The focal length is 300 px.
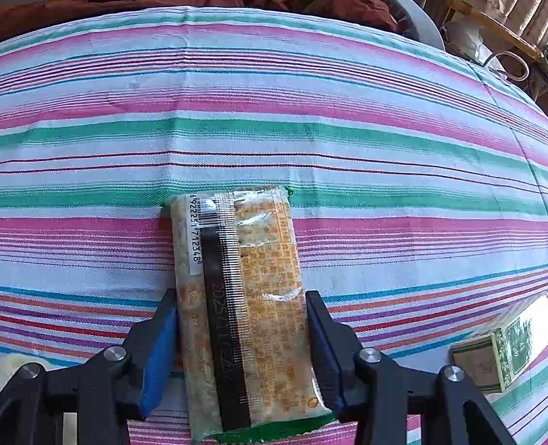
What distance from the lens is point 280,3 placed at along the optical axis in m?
0.350

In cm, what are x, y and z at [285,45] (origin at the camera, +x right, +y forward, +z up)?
(1.3, 20.5, 13.9)

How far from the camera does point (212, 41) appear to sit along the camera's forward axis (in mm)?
194

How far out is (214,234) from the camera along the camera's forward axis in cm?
11.3

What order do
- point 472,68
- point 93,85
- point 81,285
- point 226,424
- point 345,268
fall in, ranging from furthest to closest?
point 472,68, point 93,85, point 345,268, point 81,285, point 226,424

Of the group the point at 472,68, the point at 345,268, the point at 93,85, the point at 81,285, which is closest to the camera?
the point at 81,285

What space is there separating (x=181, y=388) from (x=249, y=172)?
10.5 cm

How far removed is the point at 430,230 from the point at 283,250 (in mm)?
94

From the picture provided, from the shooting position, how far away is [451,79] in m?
0.243

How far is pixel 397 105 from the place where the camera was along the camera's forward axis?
19.8 centimetres

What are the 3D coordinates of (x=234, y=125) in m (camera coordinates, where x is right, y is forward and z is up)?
(-0.021, 0.160, 0.054)

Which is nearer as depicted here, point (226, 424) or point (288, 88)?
point (226, 424)

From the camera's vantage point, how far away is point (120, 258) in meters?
0.118

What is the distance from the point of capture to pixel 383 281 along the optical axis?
13.6cm

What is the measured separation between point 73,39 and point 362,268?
282 mm

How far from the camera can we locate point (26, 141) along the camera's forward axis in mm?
132

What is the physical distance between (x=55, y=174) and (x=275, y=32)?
0.656 ft

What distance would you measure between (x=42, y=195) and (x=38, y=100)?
87 millimetres

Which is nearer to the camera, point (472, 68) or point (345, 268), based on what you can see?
point (345, 268)

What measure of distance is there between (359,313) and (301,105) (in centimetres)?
12.6

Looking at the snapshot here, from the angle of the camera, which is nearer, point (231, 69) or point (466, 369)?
point (466, 369)

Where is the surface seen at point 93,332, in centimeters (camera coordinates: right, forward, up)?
(-7.4, 10.1, -4.7)

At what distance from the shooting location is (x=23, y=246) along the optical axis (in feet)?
0.353
